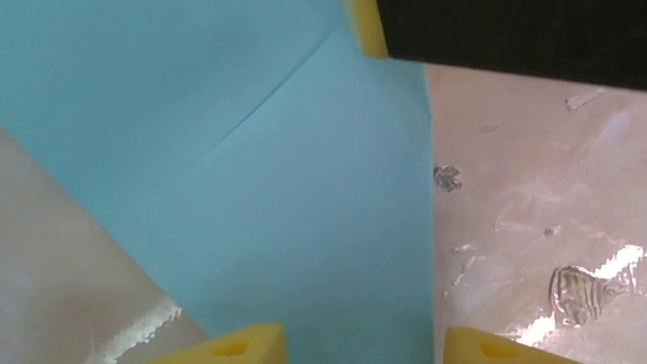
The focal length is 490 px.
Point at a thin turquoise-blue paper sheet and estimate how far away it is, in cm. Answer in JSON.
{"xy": [168, 56], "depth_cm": 11.4}
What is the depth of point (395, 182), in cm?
11.5
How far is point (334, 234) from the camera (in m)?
0.11
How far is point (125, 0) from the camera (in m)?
0.11
